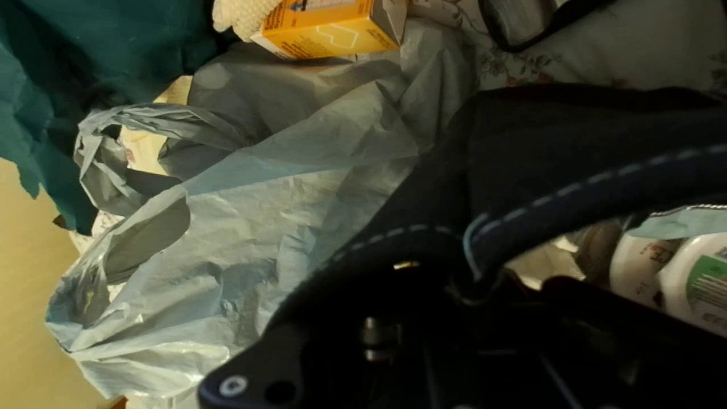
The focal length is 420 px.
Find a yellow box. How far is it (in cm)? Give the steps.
Position in the image: (314, 29)
Edges: (260, 29), (403, 29)
Size in the image = 403 - 260 = 143 px
Real size ≈ 12.3 cm
Distance = focal length × real size / size in the image = 420 × 12.3 / 143 = 36.1 cm
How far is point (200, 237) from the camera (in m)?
0.270
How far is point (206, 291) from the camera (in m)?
0.271
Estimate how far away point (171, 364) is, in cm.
26.0
